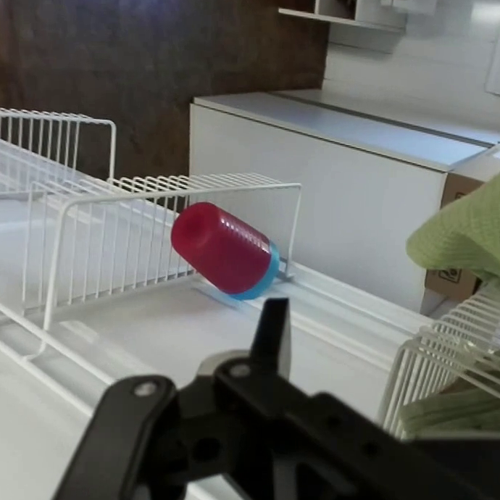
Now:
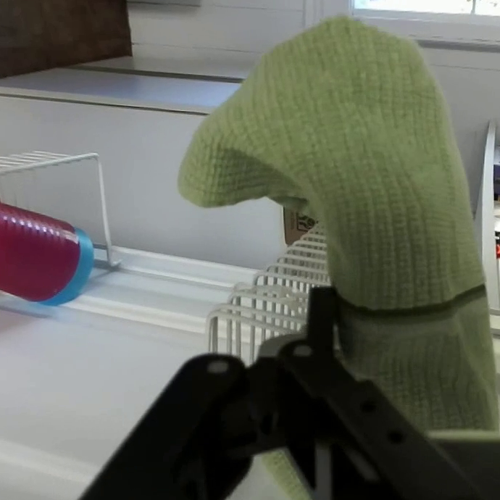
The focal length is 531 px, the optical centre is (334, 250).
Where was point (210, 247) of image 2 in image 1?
[353, 274]
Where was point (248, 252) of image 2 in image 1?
[387, 287]
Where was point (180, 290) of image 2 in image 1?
[339, 312]
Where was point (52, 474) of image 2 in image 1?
hidden
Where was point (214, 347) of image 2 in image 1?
[391, 371]
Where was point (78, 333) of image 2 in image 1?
hidden
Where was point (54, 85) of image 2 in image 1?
[256, 107]
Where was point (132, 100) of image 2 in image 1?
[318, 131]
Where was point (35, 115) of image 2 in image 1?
[235, 130]
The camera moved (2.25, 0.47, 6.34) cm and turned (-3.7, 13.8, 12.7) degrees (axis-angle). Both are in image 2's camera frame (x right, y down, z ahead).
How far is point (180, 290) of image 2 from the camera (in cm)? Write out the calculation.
Same point in image 1: (339, 312)
Lens distortion: small
With the camera's turn undone = (339, 312) rotated by (3.7, -13.8, -12.7) degrees = (220, 290)
Parallax in x = 220 - 180 = 40 px
Pixels from centre = 220 - 334 = -114 px
Depth = (focal length × move right - pixels from centre × move ahead) / parallax = (531 × 2.25 - (-114) × 6.34) / 40 = (1194.75 - (-722.76)) / 40 = 1917.51 / 40 = 47.9 cm
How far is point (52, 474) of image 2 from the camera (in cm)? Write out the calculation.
Same point in image 1: hidden, so can't triangulate
Estimated depth ≈ 29.2 cm
